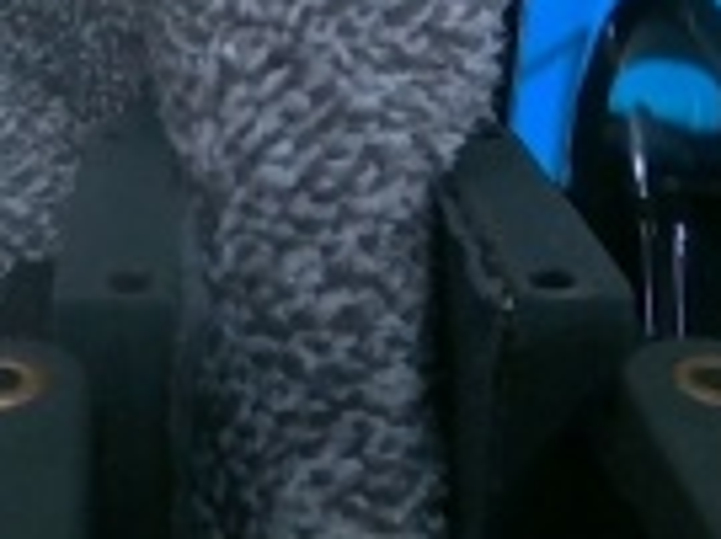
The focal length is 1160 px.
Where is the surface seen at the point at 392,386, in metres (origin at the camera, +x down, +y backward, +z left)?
(0.008, -0.079, -0.002)

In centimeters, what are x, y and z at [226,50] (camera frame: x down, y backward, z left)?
(-1.6, -8.1, 1.0)

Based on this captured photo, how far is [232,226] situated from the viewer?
0.080 metres

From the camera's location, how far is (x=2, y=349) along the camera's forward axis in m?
0.069

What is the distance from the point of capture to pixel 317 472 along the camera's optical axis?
79 millimetres

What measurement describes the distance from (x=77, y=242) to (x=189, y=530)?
0.82 inches

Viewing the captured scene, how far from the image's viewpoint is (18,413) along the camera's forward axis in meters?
0.064

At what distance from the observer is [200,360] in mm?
79

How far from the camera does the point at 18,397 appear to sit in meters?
0.066

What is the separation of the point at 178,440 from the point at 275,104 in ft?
0.078

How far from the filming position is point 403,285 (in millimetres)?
80

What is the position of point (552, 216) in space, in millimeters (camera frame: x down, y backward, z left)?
(-4, -78, -12)

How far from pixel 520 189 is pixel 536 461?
18mm

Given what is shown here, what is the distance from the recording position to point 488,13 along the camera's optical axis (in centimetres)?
8.4

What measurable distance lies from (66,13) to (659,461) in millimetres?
58

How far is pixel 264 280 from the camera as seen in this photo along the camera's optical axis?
0.260 feet

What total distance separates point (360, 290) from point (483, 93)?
0.018m
